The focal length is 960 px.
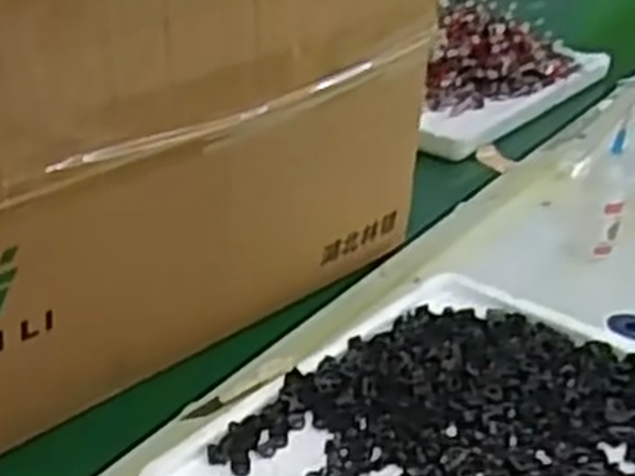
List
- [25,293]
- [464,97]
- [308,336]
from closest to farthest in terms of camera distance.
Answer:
[25,293] → [308,336] → [464,97]

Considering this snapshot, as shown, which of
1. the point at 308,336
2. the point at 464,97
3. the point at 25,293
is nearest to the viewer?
the point at 25,293

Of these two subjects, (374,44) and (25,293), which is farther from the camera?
(374,44)

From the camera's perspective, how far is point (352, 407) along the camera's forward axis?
51.7 centimetres

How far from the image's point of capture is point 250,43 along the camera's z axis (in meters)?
0.52

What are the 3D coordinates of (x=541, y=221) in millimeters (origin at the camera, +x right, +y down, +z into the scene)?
(153, -10, 756)

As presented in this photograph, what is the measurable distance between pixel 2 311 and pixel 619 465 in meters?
0.31

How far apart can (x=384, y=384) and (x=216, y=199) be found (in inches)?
5.29

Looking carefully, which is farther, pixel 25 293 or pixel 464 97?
pixel 464 97

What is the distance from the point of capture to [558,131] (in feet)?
3.04

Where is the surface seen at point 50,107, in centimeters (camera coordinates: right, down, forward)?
(-12.3, -6.1, 43.1)

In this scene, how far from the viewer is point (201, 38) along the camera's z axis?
1.610 ft

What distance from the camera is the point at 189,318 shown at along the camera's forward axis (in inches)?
22.58

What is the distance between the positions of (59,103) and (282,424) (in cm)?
20.0

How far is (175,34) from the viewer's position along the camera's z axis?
47.7 centimetres

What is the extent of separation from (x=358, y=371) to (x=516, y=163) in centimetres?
36.5

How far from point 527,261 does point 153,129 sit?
12.80 inches

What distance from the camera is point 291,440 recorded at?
1.628 feet

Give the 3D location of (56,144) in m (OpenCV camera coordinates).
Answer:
(-0.122, -0.045, 0.438)

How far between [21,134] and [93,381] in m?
0.18

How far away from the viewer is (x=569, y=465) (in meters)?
0.50

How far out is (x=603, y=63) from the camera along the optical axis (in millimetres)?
1027

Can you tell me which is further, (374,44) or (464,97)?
(464,97)
